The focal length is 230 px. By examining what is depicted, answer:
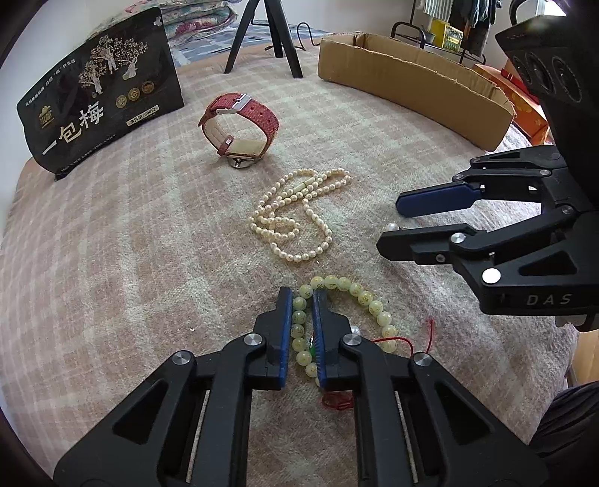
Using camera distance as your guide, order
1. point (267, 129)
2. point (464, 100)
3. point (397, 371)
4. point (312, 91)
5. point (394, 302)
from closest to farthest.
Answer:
point (397, 371), point (394, 302), point (267, 129), point (464, 100), point (312, 91)

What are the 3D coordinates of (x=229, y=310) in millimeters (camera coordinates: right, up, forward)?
(-38, -40, 116)

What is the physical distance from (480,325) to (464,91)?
0.742 ft

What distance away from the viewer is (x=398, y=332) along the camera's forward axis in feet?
0.362

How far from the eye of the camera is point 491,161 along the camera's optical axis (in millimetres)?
115

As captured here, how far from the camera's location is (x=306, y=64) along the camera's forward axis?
30.9 centimetres

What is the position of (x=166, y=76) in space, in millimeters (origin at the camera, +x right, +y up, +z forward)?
(-163, 194, 194)

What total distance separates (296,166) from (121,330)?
0.170 meters

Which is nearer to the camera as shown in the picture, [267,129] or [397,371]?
[397,371]

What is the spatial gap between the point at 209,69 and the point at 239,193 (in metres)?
0.337

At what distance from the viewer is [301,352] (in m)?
0.103

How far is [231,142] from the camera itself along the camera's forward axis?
177mm

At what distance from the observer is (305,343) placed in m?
0.107

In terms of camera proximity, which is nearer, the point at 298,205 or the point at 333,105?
the point at 298,205

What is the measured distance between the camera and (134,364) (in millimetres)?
94

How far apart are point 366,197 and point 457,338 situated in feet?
0.371

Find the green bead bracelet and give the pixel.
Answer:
(344,310)

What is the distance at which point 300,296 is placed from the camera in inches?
4.77
